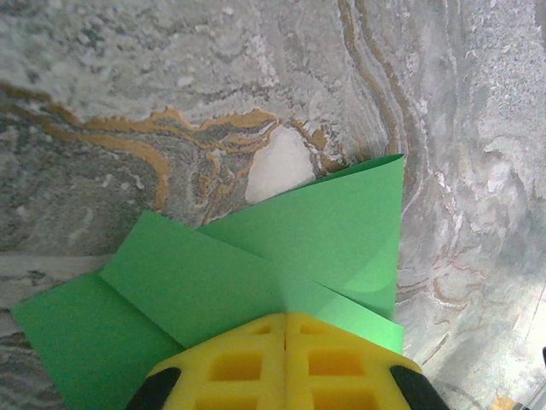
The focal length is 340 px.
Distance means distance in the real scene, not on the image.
Please determine how far apart the spot at (101, 335) and the spot at (490, 313) are. Estimated: 236 mm.
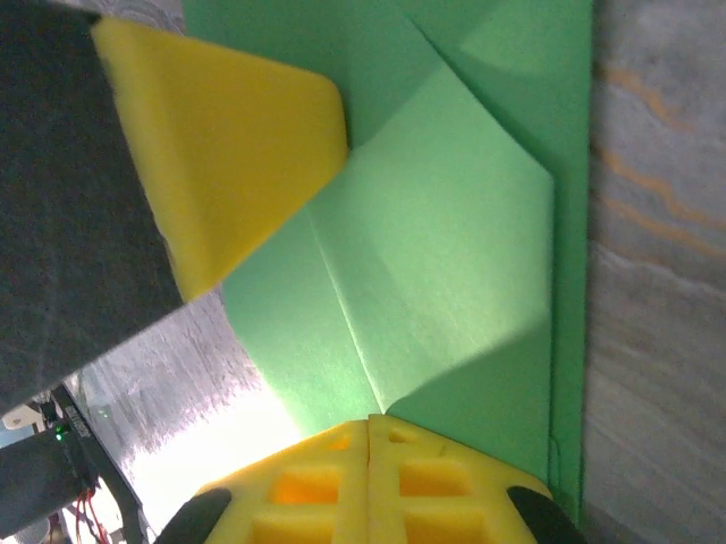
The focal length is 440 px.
Please determine how far apart the spot at (67, 405) and the spot at (528, 340) are. Estimated: 416 mm.
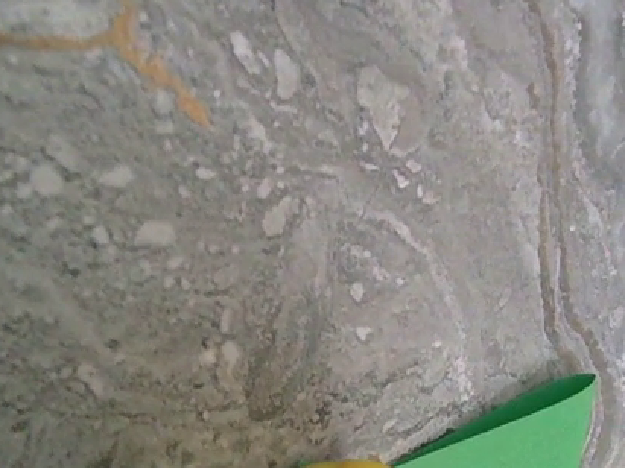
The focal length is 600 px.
Please determine how far apart the spot at (458, 265) and the spot at (353, 32) are. Estimated: 42 mm.
